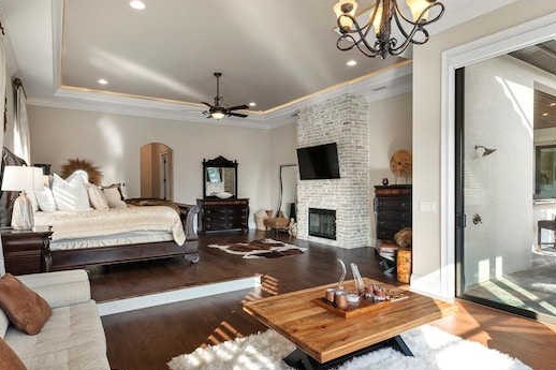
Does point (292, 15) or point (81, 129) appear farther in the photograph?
point (81, 129)

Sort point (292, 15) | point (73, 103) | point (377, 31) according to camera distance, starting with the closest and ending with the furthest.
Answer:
point (377, 31)
point (292, 15)
point (73, 103)

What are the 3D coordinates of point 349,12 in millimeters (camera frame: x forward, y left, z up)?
(2377, -501, 1219)

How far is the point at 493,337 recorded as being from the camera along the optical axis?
278 cm

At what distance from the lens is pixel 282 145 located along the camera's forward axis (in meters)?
9.14

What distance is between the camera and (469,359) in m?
2.37

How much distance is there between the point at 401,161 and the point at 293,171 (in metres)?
3.32

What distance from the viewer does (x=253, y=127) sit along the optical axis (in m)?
9.33

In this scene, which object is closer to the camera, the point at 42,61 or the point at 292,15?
the point at 292,15

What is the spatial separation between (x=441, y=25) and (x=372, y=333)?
3306mm

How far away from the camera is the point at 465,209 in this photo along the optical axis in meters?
3.61

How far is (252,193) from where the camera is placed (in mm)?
9411

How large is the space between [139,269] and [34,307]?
9.11ft

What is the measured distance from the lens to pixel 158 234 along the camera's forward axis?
485 cm

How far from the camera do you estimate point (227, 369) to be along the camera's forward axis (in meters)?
2.20

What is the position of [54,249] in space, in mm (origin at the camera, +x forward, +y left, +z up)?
(4128, 2826, -813)

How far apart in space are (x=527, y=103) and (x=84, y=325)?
415cm

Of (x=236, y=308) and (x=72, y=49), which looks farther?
(x=72, y=49)

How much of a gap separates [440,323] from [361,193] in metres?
3.89

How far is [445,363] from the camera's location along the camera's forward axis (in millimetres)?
2322

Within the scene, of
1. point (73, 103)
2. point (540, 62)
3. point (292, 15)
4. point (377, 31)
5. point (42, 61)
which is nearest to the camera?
point (377, 31)

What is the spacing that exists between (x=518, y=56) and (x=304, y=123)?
4711 millimetres

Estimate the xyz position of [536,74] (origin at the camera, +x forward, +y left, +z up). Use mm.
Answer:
(3214, -2415, 1035)
